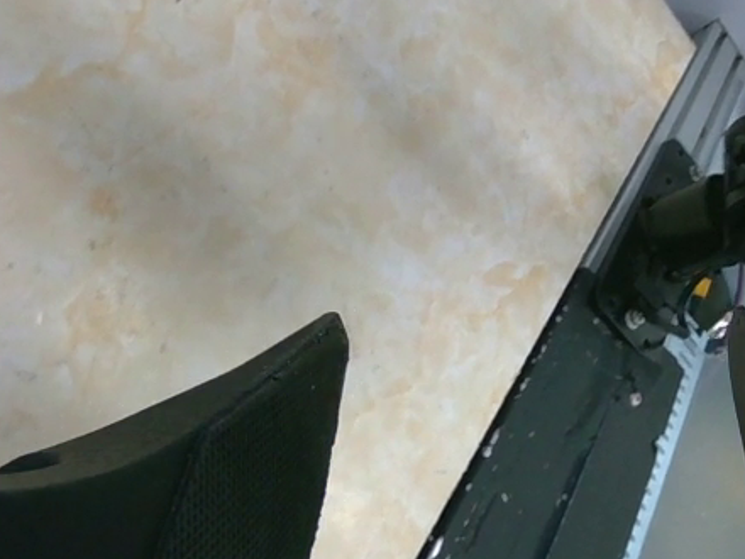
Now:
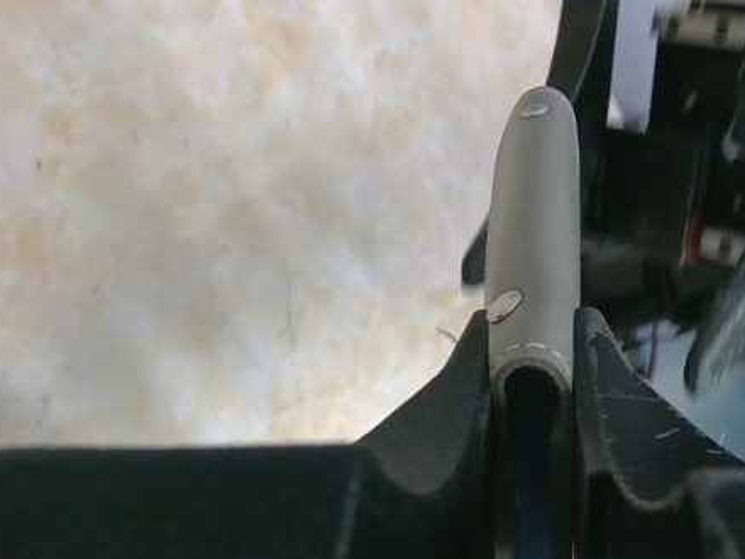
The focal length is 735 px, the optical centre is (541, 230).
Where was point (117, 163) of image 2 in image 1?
[162, 225]
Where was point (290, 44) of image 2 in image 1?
[311, 59]
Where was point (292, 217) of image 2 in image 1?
[337, 233]
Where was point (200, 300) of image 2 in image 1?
[260, 334]
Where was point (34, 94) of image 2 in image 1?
[76, 180]
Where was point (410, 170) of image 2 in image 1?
[453, 153]
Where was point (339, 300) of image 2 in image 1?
[395, 302]
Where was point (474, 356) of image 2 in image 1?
on the gripper
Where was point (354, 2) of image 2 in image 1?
out of view
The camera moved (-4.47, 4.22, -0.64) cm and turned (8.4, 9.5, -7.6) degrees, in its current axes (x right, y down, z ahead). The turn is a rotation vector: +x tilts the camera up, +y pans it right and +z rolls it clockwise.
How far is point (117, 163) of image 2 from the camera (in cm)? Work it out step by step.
Match in image 1: (162, 225)
Lens distortion: small
Corrected for the turn = (162, 225) rotated by (-8.4, -9.5, 7.6) degrees = (-14, 274)
Disparity in x = -14 - 117 = -131 px
Pixels from centre = -14 - 541 = -555 px
Depth = (focal length · move right - pixels from centre · move ahead) / disparity = (735 · (-4.47) - (-555) · (-0.64)) / (-131) = (-3285.45 - 355.2) / (-131) = -3640.65 / (-131) = 27.8 cm
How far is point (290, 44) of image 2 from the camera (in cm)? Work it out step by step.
Match in image 1: (311, 59)
Lens distortion: small
Corrected for the turn = (311, 59) rotated by (-8.4, -9.5, 7.6) degrees = (196, 124)
Disparity in x = 196 - 290 = -94 px
Pixels from centre = 196 - 541 = -345 px
Depth = (focal length · move right - pixels from centre · move ahead) / disparity = (735 · (-4.47) - (-345) · (-0.64)) / (-94) = (-3285.45 - 220.8) / (-94) = -3506.25 / (-94) = 37.3 cm
